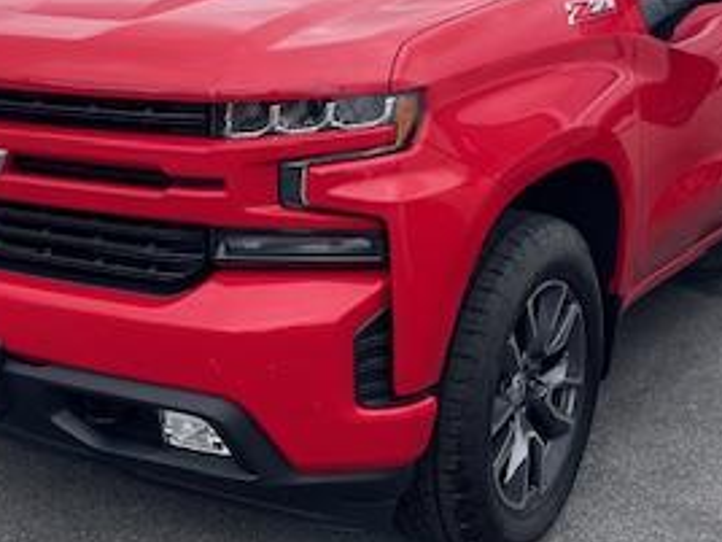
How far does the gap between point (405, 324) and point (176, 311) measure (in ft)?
1.53

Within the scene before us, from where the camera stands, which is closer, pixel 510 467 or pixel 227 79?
pixel 227 79

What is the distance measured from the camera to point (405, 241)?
9.05 feet

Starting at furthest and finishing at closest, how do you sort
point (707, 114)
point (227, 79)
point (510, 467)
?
point (707, 114)
point (510, 467)
point (227, 79)

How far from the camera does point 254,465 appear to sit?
2794 millimetres

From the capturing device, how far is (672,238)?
4.16 meters

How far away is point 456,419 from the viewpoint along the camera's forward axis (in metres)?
3.00

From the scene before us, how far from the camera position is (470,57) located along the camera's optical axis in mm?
2950

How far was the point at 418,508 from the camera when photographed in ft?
10.4

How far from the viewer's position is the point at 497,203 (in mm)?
2984

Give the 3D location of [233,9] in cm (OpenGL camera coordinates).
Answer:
(-28, 58, -299)

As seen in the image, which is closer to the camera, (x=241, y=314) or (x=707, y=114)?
(x=241, y=314)

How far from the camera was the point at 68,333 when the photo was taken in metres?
2.81

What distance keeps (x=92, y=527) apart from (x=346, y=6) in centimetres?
146

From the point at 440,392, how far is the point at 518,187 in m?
0.49

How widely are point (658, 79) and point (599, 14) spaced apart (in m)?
0.36

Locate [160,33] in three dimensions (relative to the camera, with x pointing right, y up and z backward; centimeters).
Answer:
(-42, 50, -283)

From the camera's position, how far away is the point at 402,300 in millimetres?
2786

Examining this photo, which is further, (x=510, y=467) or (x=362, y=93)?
(x=510, y=467)

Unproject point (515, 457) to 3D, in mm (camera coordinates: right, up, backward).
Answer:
(367, -440, -3353)

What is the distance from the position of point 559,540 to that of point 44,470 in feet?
4.55

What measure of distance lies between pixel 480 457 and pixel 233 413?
64cm

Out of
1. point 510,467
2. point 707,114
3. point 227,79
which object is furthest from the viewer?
point 707,114
